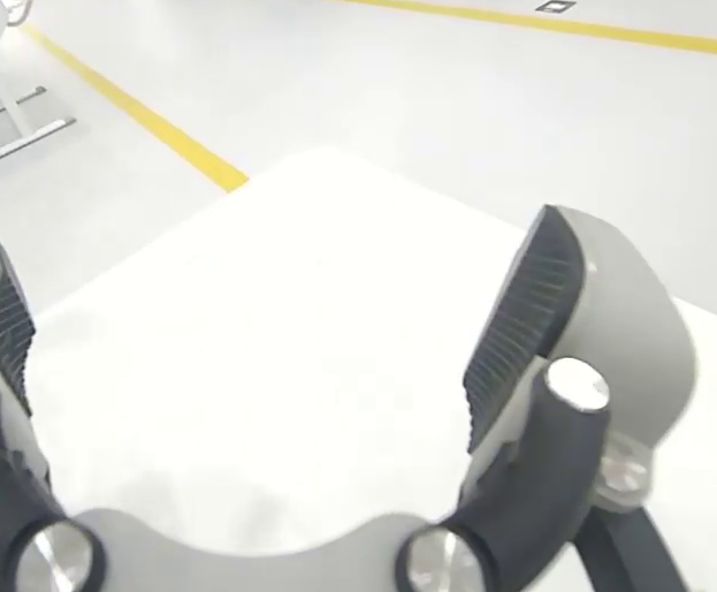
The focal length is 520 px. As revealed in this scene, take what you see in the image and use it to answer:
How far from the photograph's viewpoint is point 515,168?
1.652 metres

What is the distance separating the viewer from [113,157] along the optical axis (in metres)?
2.068

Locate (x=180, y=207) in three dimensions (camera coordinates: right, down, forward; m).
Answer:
(-0.658, -0.325, 1.767)

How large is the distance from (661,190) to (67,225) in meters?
1.929

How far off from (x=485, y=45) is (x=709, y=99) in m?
0.835

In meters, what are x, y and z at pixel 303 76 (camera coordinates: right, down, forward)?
(-0.264, -1.043, 2.284)

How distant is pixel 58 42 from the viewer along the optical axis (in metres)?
3.291

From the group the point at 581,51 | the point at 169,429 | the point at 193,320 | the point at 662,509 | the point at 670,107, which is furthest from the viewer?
the point at 581,51

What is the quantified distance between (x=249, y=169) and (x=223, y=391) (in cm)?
155.2

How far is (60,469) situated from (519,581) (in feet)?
1.416

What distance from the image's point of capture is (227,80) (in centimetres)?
238.4

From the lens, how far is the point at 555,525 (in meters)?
0.073

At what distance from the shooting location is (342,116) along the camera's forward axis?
1993 mm

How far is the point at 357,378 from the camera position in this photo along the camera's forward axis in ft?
1.435

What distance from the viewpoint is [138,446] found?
0.409 m

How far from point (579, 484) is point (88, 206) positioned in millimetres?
2117

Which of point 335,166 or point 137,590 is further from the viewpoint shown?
point 335,166

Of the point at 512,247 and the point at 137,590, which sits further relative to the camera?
the point at 512,247

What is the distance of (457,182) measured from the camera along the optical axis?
1.644m

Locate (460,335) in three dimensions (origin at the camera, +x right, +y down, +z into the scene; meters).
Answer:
(0.078, 0.027, 0.458)

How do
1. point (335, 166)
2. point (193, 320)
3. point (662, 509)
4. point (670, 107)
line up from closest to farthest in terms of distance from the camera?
point (662, 509) < point (193, 320) < point (335, 166) < point (670, 107)

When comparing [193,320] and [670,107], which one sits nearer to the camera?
[193,320]

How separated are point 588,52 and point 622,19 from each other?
0.298 meters
